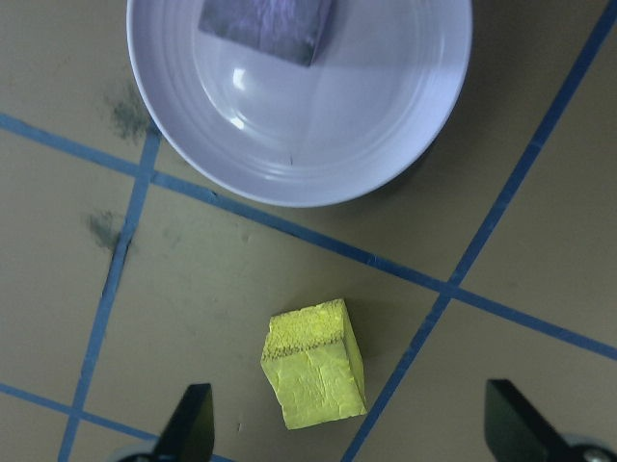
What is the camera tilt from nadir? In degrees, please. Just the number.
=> 21
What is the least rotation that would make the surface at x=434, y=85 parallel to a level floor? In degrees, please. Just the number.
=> 42
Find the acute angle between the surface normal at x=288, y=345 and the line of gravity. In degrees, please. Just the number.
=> 89
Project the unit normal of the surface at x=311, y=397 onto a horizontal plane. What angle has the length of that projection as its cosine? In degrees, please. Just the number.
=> 90
